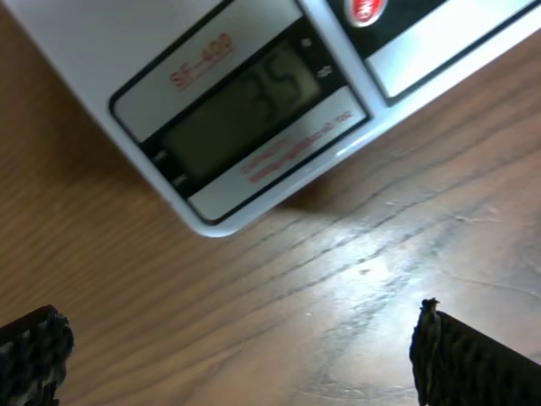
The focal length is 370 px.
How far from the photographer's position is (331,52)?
11.3cm

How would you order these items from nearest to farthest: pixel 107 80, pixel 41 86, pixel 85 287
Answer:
pixel 107 80 → pixel 41 86 → pixel 85 287

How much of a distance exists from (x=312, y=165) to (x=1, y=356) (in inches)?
3.88

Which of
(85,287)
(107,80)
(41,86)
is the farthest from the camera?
(85,287)

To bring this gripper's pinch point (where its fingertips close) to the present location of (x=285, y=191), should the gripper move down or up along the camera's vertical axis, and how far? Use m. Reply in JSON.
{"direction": "up", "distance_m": 0.038}

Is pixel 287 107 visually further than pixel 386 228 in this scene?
No

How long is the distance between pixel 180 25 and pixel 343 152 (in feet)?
0.21

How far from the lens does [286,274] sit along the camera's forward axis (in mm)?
153

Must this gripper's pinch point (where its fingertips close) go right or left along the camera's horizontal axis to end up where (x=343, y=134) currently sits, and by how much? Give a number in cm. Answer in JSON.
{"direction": "right", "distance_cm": 3.1}

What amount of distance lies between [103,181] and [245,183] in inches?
2.42

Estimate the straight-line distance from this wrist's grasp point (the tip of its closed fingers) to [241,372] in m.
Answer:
0.08

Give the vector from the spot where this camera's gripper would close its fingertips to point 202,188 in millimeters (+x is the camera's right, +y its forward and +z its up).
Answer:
(-16, 31, 39)

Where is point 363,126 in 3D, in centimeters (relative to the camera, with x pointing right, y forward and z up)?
(3.0, 12.2, 2.5)

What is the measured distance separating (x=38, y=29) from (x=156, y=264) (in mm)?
95

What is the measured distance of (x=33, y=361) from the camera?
0.08 meters

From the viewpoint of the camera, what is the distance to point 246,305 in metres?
0.16

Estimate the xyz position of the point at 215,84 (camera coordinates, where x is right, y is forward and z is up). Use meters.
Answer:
(-0.017, 0.114, 0.037)

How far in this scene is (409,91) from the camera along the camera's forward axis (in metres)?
0.12

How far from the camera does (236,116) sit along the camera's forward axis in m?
0.12

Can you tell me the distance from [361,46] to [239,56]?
0.04m

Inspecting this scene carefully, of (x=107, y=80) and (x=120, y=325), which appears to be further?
(x=120, y=325)

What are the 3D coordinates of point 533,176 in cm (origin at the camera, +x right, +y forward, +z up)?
(9.6, 14.0, 1.0)

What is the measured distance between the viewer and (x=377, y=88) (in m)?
0.12

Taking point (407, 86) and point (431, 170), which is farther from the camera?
point (431, 170)

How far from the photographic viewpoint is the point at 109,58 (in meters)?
0.11

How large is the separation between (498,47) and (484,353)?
0.298ft

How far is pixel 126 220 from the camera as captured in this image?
14.8 centimetres
